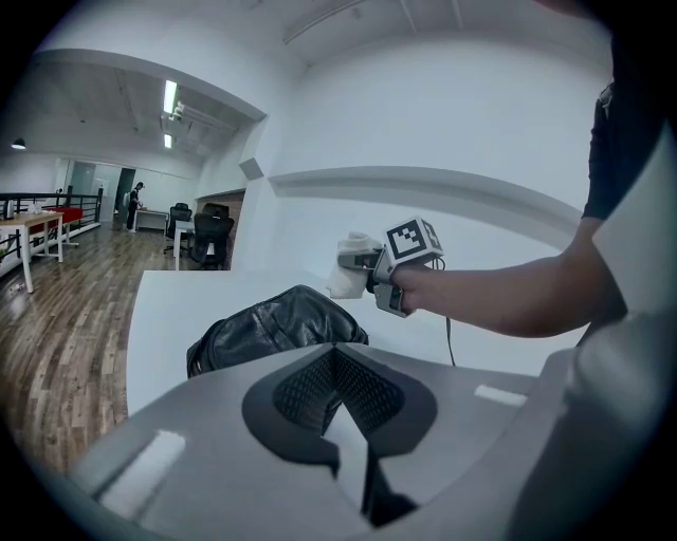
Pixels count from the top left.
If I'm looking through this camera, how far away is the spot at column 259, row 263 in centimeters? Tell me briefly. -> 154.4cm, roughly.
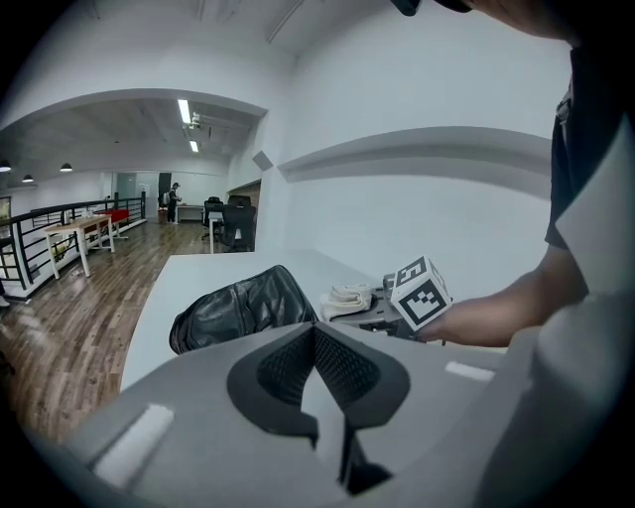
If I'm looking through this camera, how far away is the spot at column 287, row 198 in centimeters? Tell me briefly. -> 158.1cm, roughly.
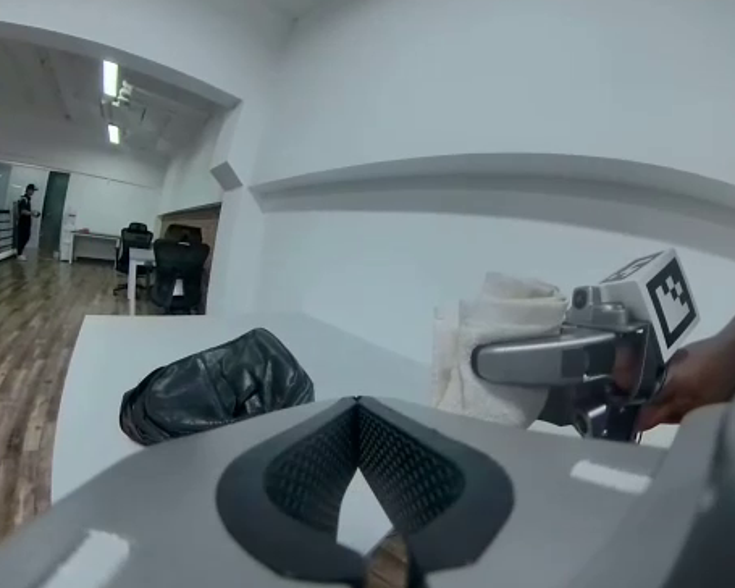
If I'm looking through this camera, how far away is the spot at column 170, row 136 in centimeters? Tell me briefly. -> 348.8cm, roughly.
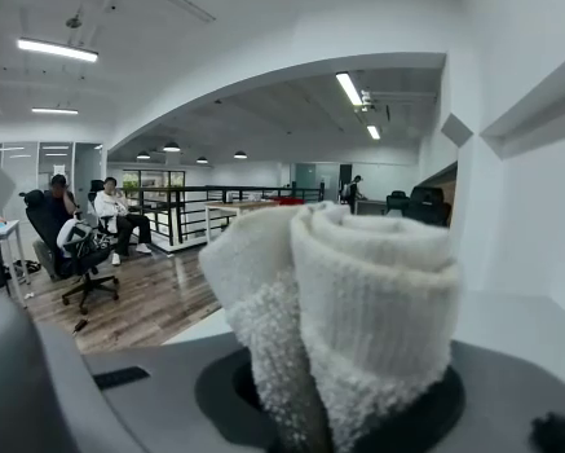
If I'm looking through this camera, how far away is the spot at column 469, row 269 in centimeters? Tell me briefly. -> 82.1cm, roughly.
